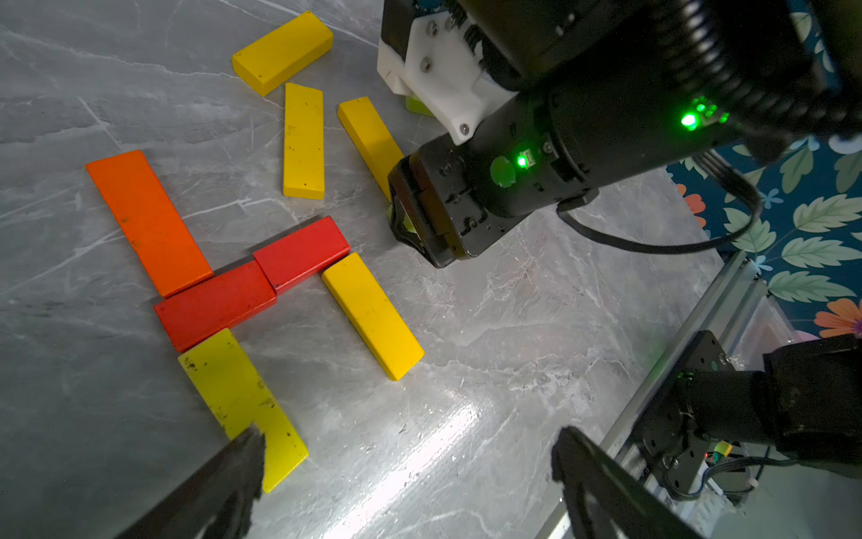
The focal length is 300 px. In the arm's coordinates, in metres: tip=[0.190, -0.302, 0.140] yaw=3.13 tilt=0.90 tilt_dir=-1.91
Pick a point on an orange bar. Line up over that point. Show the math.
Orange bar: pixel (178, 268)
Going straight down, the gripper lands at: (345, 417)
Error right in the picture: about -0.111 m
Error up in the picture: about 0.081 m
Picture right, in the arm's axes = (cos(yaw), sin(yaw)) = (cos(3.13), sin(3.13)) = (-1.000, 0.012)
Picture up, in the arm's axes = (-sin(yaw), cos(yaw)) = (-0.012, -1.000)
Move = error right * picture right + error up * picture up = -0.111 * (-1.000, 0.012) + 0.081 * (-0.012, -1.000) = (0.110, -0.082) m
Target = tip + move = (0.190, -0.302) + (0.110, -0.082) = (0.300, -0.384) m
Length of the move = sqrt(0.110^2 + (-0.082)^2) = 0.137 m
Lined up before moving (within 0.02 m)? 0.137 >= 0.02, so no
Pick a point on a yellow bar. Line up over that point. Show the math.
Yellow bar: pixel (240, 401)
Going straight down, the gripper lands at: (345, 417)
Error right in the picture: about -0.064 m
Error up in the picture: about 0.010 m
Picture right, in the arm's axes = (cos(yaw), sin(yaw)) = (cos(3.13), sin(3.13)) = (-1.000, 0.012)
Picture up, in the arm's axes = (-sin(yaw), cos(yaw)) = (-0.012, -1.000)
Move = error right * picture right + error up * picture up = -0.064 * (-1.000, 0.012) + 0.010 * (-0.012, -1.000) = (0.064, -0.011) m
Target = tip + move = (0.190, -0.302) + (0.064, -0.011) = (0.254, -0.313) m
Length of the move = sqrt(0.064^2 + (-0.011)^2) = 0.065 m
Lined up before moving (within 0.02 m)? 0.065 >= 0.02, so no
